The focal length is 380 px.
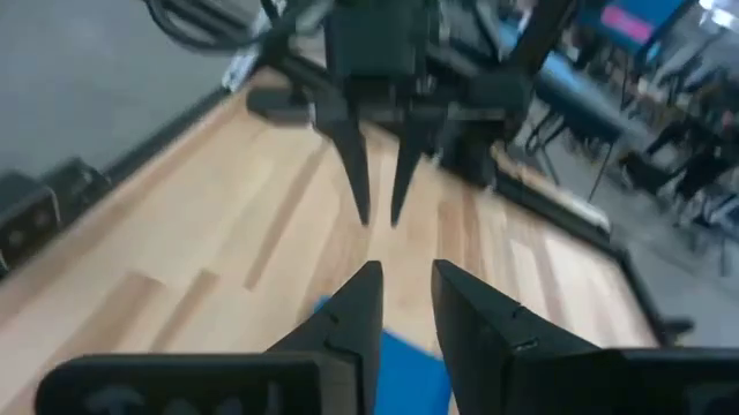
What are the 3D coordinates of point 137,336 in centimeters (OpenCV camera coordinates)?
(-15.2, 8.4, 24.5)

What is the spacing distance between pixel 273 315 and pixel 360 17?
0.228 meters

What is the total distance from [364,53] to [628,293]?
2.391ft

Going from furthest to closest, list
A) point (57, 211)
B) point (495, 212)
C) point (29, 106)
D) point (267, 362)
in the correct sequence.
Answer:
point (495, 212)
point (29, 106)
point (57, 211)
point (267, 362)

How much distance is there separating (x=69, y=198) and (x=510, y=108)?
0.317m

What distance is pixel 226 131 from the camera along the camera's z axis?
1.411ft

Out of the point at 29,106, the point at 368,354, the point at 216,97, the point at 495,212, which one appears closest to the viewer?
the point at 368,354

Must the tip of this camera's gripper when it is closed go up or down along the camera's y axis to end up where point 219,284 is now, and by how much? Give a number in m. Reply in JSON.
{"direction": "down", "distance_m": 0.042}

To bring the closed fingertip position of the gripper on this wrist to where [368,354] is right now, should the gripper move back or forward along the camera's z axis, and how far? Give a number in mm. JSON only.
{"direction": "back", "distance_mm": 38}

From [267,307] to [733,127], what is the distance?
386.3 cm

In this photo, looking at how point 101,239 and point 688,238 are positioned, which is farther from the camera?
point 688,238

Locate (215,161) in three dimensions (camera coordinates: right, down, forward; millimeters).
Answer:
(-159, -49, 387)

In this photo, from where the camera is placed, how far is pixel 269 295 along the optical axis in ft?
1.028

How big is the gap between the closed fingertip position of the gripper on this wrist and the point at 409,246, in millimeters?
345

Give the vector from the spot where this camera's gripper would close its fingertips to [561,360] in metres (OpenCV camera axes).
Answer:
(0.014, 0.001, -0.062)

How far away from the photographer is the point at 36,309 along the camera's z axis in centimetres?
22.7

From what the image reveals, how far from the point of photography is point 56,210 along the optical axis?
0.240 m

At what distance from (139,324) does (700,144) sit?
3.938 meters

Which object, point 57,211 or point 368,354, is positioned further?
point 57,211

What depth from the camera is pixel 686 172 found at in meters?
3.078

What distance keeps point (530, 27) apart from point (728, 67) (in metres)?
3.344

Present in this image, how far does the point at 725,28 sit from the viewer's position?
2609 mm

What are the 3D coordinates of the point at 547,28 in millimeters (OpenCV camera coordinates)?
(237, -238, 486)

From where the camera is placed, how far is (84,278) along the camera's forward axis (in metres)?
0.251

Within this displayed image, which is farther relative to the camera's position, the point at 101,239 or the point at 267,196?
the point at 267,196

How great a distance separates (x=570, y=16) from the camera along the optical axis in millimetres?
473

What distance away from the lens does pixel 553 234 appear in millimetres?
691
